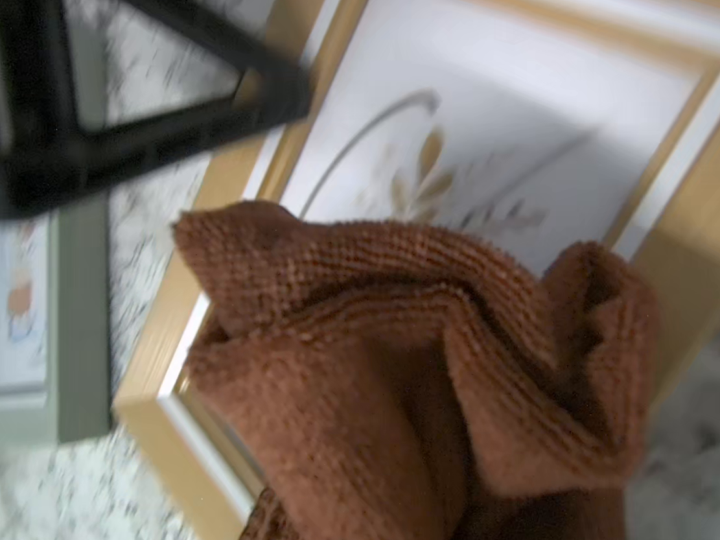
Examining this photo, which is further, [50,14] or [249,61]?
[249,61]

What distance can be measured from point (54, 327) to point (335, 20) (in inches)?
6.91

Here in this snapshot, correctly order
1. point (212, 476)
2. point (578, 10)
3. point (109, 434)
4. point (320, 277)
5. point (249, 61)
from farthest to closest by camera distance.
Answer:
point (109, 434) → point (212, 476) → point (249, 61) → point (578, 10) → point (320, 277)

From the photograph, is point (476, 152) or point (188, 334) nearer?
point (476, 152)

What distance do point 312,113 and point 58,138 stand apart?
0.068m

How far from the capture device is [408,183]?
126 mm

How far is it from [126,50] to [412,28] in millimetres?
167

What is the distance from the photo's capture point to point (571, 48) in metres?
0.098

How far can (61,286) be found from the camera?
8.47 inches

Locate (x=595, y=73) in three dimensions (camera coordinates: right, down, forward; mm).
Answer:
(53, -41, 94)

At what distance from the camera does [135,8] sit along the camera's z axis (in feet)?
0.373

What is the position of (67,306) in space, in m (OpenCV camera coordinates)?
(-0.130, 0.016, 0.216)

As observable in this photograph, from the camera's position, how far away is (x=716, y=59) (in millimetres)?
80

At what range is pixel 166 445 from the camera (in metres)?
0.168

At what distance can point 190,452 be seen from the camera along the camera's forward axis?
160 mm

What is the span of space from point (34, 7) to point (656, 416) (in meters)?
0.150

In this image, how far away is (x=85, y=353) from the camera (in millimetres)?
218
